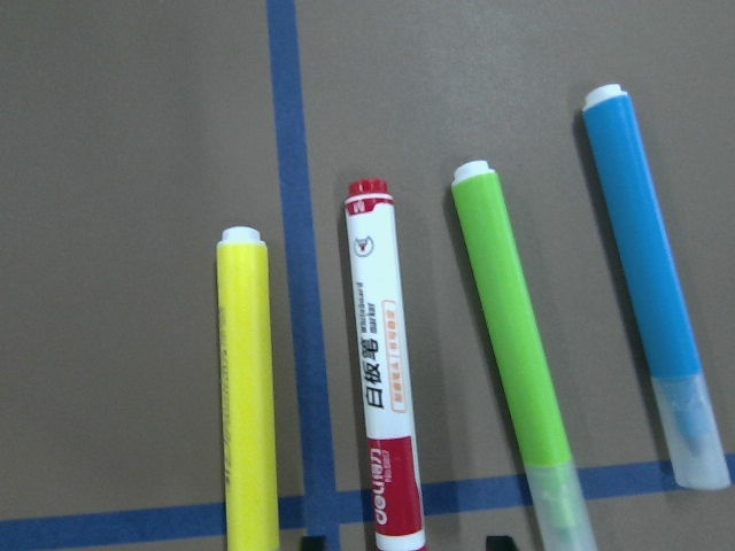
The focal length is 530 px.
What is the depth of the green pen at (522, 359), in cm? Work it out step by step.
Physical span ~ 1.5 cm
Edges: (497, 366), (545, 353)
Span in pixels = sqrt((545 - 497)**2 + (366 - 353)**2) = 50 px
Depth = focal length * physical span / span in pixels = 530 * 1.5 / 50 = 15.9 cm
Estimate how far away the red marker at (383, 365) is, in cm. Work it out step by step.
Physical span ~ 1.5 cm
Edges: (361, 368), (408, 363)
Span in pixels = sqrt((408 - 361)**2 + (368 - 363)**2) = 47 px
Depth = focal length * physical span / span in pixels = 530 * 1.5 / 47 = 16.9 cm
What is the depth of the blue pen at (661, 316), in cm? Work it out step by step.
Physical span ~ 13.4 cm
Edges: (603, 87), (705, 489)
Span in pixels = sqrt((705 - 603)**2 + (489 - 87)**2) = 415 px
Depth = focal length * physical span / span in pixels = 530 * 13.4 / 415 = 17.1 cm
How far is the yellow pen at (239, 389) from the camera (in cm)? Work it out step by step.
Physical span ~ 1.5 cm
Edges: (221, 390), (273, 388)
Span in pixels = sqrt((273 - 221)**2 + (390 - 388)**2) = 52 px
Depth = focal length * physical span / span in pixels = 530 * 1.5 / 52 = 15.3 cm
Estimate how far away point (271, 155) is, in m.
0.181
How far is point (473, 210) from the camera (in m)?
0.171
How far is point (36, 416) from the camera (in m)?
0.169
